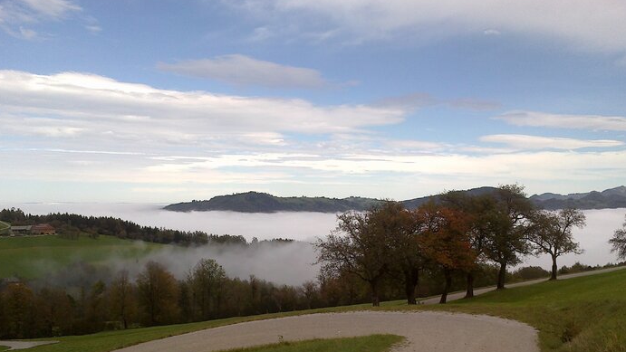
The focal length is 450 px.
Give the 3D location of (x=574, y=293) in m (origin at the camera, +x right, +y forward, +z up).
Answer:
(24.24, 41.42, -10.93)

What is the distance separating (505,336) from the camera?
74.9 feet

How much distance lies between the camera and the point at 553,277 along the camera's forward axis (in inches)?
2524

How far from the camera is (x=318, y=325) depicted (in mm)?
29854

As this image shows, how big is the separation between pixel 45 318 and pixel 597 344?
86.9 metres

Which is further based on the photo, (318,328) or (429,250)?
(429,250)

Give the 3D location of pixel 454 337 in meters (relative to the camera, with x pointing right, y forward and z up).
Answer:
(7.13, 22.54, -8.14)

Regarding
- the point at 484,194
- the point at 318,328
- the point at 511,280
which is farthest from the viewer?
the point at 511,280

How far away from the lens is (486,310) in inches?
1249

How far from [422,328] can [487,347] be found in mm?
6061

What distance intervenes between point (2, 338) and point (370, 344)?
80435 mm

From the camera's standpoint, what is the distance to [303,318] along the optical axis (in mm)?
34334

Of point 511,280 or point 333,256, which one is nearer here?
point 333,256

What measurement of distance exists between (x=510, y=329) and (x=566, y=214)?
4484cm

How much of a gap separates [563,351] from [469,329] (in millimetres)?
6936

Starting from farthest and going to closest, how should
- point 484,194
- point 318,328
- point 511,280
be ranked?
1. point 511,280
2. point 484,194
3. point 318,328

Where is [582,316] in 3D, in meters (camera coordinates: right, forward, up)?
(14.91, 24.70, -7.77)

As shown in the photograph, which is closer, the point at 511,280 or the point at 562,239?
the point at 562,239

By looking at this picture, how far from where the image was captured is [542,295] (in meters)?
45.6

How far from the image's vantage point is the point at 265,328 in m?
31.1

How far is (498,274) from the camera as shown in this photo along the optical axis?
207ft

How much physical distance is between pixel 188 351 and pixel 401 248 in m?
25.0

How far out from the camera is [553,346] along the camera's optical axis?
2014cm
